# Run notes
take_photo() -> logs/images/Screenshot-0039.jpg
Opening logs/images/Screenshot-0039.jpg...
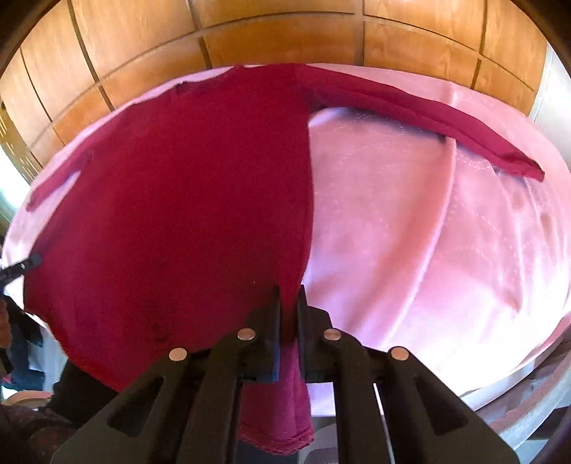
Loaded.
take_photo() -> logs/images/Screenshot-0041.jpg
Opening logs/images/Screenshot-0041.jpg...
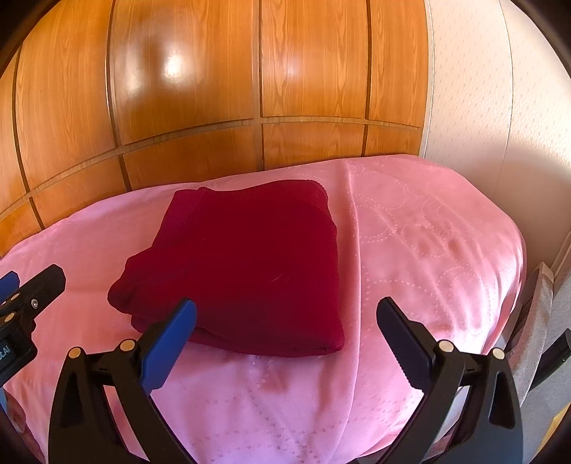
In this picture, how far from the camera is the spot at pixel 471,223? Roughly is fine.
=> 34 cm
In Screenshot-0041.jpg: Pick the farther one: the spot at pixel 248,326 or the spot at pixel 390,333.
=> the spot at pixel 248,326
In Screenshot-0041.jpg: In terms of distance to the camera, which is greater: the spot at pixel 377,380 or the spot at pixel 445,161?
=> the spot at pixel 445,161
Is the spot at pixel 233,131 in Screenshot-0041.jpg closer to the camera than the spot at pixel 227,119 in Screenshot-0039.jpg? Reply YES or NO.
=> NO
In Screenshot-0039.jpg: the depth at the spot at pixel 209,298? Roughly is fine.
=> 11 cm
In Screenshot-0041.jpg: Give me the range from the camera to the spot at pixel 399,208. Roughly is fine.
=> 37 cm
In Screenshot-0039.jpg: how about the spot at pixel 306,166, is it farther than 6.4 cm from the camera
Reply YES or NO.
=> YES
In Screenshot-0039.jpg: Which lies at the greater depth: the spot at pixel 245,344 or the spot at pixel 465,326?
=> the spot at pixel 465,326
